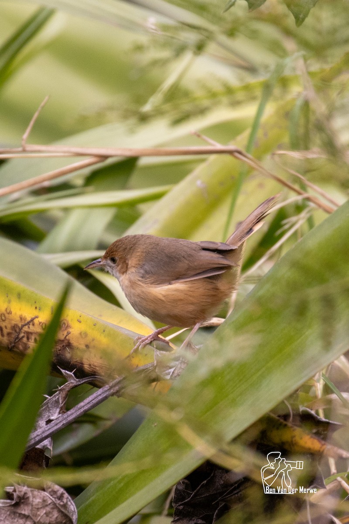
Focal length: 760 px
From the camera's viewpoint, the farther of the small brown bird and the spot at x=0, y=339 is the small brown bird.
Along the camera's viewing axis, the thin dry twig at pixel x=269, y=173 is 41.3 cm out.
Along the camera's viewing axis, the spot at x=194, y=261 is 43.9 cm out.
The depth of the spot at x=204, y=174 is 53.7 cm.
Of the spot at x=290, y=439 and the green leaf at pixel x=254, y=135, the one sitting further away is the green leaf at pixel x=254, y=135.
